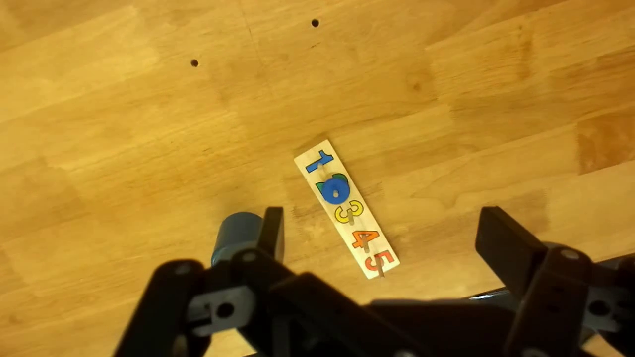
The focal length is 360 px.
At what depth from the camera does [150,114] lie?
1.570 feet

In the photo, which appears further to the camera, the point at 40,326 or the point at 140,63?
the point at 40,326

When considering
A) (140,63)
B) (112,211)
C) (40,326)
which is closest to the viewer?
(140,63)

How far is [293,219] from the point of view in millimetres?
524

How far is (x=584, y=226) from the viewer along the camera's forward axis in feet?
1.704

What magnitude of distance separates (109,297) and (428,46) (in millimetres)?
588

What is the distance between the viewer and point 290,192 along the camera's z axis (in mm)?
511

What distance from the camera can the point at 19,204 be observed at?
1.698ft

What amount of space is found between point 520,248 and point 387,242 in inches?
15.99

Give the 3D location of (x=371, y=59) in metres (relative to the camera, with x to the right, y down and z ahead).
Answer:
(0.067, -0.151, 0.454)

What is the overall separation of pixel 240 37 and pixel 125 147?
8.48 inches

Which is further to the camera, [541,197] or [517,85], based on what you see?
[541,197]

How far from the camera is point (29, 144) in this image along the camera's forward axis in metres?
0.491

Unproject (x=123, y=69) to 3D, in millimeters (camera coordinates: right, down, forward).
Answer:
(-247, -140, 461)

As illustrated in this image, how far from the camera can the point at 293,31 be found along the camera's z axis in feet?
1.463

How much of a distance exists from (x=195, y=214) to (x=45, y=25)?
29.7cm

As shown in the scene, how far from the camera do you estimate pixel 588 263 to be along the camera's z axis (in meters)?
0.112

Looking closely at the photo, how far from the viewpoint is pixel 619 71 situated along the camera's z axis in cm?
45.5

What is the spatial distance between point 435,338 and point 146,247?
0.540 m

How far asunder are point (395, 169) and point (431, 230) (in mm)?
109

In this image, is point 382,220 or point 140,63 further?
point 382,220

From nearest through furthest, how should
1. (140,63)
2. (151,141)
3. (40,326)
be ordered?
(140,63), (151,141), (40,326)

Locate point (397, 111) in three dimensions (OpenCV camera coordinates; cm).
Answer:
(10.3, -8.9, 47.4)
